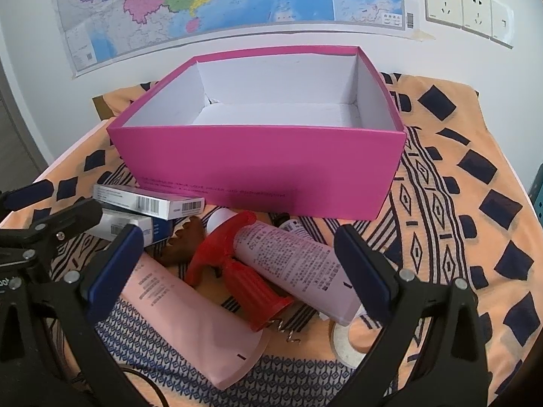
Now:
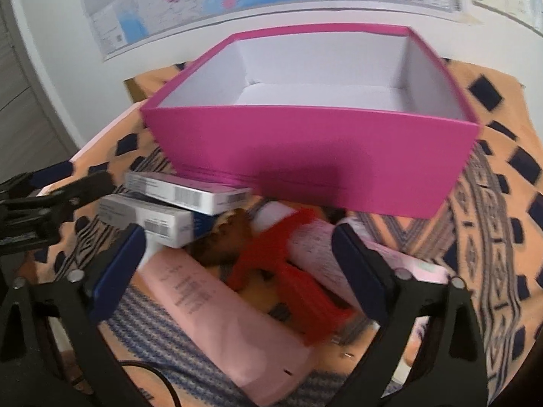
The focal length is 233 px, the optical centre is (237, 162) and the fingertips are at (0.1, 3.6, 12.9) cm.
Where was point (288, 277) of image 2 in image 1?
[234, 271]
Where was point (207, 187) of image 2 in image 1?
[165, 197]
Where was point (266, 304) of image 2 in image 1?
[220, 298]
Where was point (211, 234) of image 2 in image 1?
[170, 239]
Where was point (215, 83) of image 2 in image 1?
[176, 103]
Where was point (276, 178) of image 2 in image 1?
[225, 188]
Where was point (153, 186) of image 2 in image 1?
[118, 196]
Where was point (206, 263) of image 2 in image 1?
[166, 263]
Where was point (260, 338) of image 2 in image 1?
[218, 329]
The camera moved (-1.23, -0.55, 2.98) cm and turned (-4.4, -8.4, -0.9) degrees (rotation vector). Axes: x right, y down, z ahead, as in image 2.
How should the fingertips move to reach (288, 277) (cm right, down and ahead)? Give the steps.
Same point in image 1: (234, 271)
Lens distortion: too large to triangulate
Estimated depth ≈ 13.1 cm
Right of the camera ≈ 3.2 cm
Down from the camera ≈ 7.2 cm
From the fingertips = (right, down, depth) - fingertips = (3.2, 7.2, 13.1) - (0.1, 3.6, 12.9) = (3.1, 3.6, 0.2) cm
Is that point where the fingertips would close? no
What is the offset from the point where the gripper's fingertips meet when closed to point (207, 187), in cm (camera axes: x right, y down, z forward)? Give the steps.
Same point in image 1: (165, 197)
Lens distortion: too large to triangulate
Estimated depth ≈ 19.3 cm
Right of the camera = (x - centre x) · depth / focal length = (207 - 237) · 19.3 / 233 = -2.5 cm
Down from the camera = (y - centre y) · depth / focal length = (187 - 162) · 19.3 / 233 = 2.1 cm
From the fingertips = (right, down, depth) - fingertips = (-2.5, 2.1, 19.3) - (0.1, 3.6, 12.9) = (-2.6, -1.5, 6.4) cm
Is that point where the fingertips would close? no
